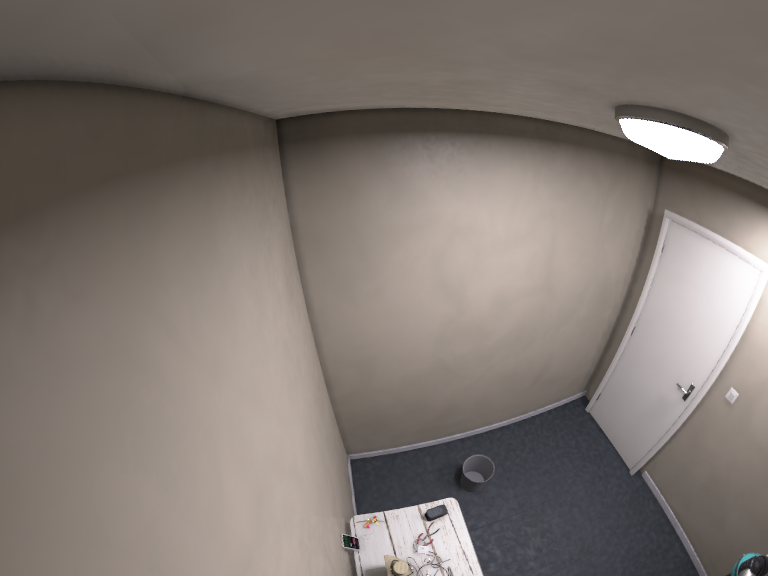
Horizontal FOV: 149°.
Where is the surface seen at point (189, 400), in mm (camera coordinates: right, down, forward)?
(-245, 142, 297)

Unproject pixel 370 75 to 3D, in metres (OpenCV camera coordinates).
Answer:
(-0.024, -0.378, 0.430)

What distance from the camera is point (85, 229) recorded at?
15.4 cm

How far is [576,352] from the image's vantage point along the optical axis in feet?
6.786

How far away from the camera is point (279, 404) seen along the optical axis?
695 mm

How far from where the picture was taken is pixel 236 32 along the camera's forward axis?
16.2 cm

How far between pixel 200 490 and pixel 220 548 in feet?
0.302

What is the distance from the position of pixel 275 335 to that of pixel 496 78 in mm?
816

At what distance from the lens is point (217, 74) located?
10.36 inches

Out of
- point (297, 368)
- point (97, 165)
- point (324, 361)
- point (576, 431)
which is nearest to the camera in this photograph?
point (97, 165)

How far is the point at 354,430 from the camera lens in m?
2.004

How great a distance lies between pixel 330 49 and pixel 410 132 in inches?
37.07

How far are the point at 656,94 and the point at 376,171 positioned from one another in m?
1.056

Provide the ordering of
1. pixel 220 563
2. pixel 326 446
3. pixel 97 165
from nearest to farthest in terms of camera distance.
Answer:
pixel 97 165 → pixel 220 563 → pixel 326 446

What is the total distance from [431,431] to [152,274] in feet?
7.700

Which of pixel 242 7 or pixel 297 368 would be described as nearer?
pixel 242 7

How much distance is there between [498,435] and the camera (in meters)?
2.283

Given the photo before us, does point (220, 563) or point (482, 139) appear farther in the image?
point (482, 139)

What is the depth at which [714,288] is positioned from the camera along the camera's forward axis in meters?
0.996

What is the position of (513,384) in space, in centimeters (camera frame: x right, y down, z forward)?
(101.5, 75.6, 207.3)

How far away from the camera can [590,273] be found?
5.482 ft

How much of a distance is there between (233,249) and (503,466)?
250.7 cm

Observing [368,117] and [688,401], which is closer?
[368,117]
